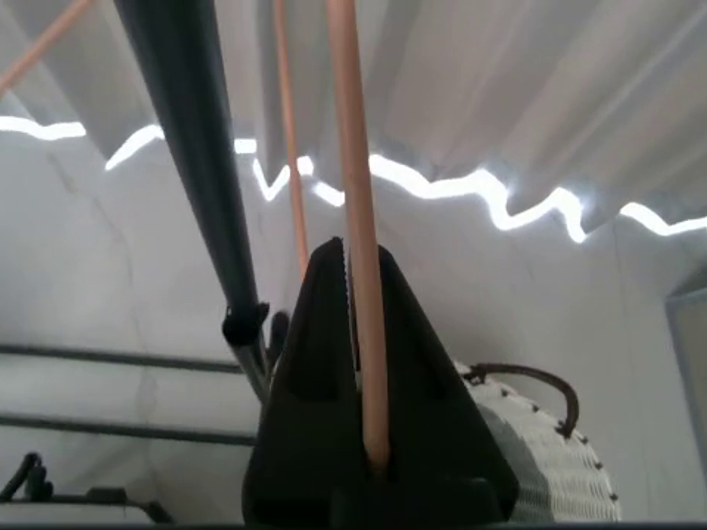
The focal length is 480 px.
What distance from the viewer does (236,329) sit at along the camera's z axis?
1.025 ft

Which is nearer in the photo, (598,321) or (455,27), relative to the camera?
(455,27)

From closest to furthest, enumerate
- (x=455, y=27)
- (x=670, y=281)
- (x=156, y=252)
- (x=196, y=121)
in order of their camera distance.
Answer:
(x=196, y=121) < (x=455, y=27) < (x=156, y=252) < (x=670, y=281)

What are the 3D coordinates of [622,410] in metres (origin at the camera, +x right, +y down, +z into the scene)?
(0.599, 0.325, 1.119)

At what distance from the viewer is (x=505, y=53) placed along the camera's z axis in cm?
81.8

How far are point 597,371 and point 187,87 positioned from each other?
1224mm

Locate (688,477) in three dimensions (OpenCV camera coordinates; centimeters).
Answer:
(72.0, 46.0, 108.8)

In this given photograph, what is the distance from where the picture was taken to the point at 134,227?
1.081m

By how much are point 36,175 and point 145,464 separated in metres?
0.729

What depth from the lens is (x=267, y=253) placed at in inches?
43.81

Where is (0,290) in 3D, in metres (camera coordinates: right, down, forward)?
(-0.790, 0.058, 0.987)

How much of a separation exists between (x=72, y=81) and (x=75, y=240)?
1.166ft

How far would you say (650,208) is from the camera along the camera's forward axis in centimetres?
120.4

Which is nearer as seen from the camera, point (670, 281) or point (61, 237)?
point (61, 237)

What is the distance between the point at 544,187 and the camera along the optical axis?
115.0 centimetres

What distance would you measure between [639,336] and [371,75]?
88.2cm

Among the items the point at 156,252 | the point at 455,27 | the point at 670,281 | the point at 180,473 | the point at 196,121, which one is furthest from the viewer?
the point at 670,281

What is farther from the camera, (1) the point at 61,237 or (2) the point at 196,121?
(1) the point at 61,237

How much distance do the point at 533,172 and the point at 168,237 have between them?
2.783ft

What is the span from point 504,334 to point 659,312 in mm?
397

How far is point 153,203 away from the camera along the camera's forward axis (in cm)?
110.5

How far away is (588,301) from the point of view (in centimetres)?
119.5

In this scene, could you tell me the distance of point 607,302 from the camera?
1199mm
